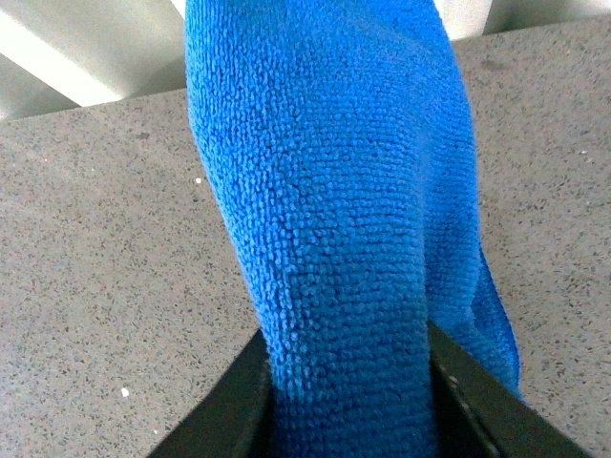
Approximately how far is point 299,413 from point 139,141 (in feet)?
1.051

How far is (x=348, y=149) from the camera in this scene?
0.269 feet

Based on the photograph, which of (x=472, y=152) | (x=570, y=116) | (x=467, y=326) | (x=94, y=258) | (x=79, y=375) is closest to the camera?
(x=467, y=326)

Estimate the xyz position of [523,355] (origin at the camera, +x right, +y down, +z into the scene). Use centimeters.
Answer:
(12.3, 6.8, 21.3)

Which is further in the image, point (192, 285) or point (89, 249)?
point (89, 249)

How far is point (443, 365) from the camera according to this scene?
0.072m

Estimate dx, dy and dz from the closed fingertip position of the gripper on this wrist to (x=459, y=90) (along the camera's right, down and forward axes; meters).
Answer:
(0.048, -0.075, 0.037)

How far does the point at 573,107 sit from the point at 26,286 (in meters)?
0.433

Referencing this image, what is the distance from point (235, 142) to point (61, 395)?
28.9cm

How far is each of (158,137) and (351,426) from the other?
315 mm

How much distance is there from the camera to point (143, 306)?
0.281 m

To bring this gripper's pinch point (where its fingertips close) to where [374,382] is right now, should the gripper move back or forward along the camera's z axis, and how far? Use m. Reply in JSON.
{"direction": "back", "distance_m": 0.035}

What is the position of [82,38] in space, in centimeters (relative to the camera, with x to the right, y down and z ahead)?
(-17.5, -15.5, 29.7)

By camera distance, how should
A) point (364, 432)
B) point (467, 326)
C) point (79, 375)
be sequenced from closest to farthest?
1. point (364, 432)
2. point (467, 326)
3. point (79, 375)

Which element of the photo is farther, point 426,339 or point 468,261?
point 468,261

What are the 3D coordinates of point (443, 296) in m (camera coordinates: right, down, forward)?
(0.042, 0.019, 0.116)

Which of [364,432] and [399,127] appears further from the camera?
[399,127]

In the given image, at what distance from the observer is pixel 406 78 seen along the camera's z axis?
10.9 centimetres

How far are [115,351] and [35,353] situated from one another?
72mm

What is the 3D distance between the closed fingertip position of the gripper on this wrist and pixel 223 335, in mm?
177

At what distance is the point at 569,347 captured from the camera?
0.208 meters

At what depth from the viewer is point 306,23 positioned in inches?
3.85

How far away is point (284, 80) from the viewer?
0.086 metres

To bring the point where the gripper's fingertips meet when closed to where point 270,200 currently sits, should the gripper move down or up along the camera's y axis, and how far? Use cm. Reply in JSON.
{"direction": "up", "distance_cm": 2.8}

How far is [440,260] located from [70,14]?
322 millimetres

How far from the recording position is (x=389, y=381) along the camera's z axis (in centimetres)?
6.8

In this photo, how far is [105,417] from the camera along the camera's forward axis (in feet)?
0.863
